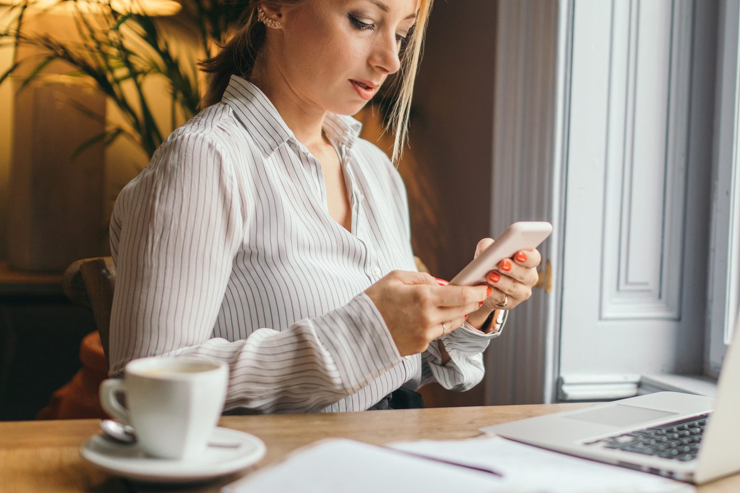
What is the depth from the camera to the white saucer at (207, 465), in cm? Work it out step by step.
Opposite edges: (83, 456), (265, 446)
Physical size parallel to the image plane ≈ 14.4 cm
Apparent size = sqrt((265 - 83)^2 + (456 - 446)^2) = 182 px
Focal length ≈ 950 px
Distance from the camera = focal length * physical size / apparent size = 950 * 14.4 / 182 = 75.2 cm
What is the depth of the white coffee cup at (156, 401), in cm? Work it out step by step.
Opposite edges: (100, 397), (225, 397)
Physical size parallel to the image plane ≈ 9.8 cm
Apparent size = 225 - 100 = 125 px
Distance from the camera = focal length * physical size / apparent size = 950 * 9.8 / 125 = 74.5 cm
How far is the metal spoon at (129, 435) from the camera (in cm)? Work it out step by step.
Opposite edges: (99, 424), (238, 447)
Physical size parallel to the image plane ≈ 11.9 cm
Apparent size = sqrt((238 - 99)^2 + (447 - 424)^2) = 141 px
Distance from the camera = focal length * physical size / apparent size = 950 * 11.9 / 141 = 80.2 cm
